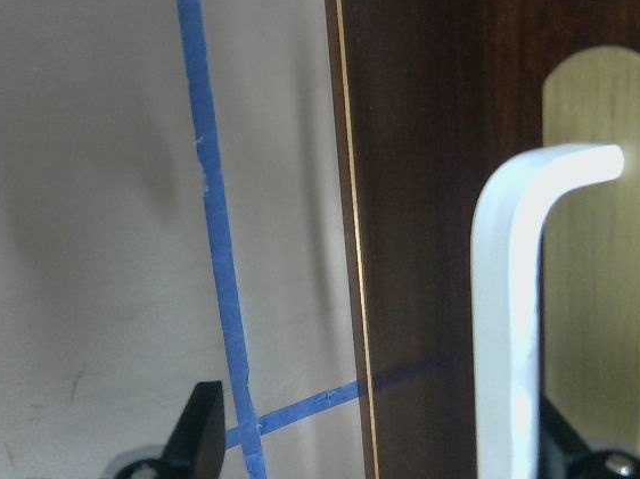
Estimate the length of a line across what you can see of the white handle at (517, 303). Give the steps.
Real span ≈ 7.8 cm
Opposite edges: (476, 451), (561, 146)
Span in pixels = √((561 - 476)² + (451 - 146)²) = 317 px
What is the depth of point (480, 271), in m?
0.124
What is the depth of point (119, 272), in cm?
22.8
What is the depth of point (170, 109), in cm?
22.7
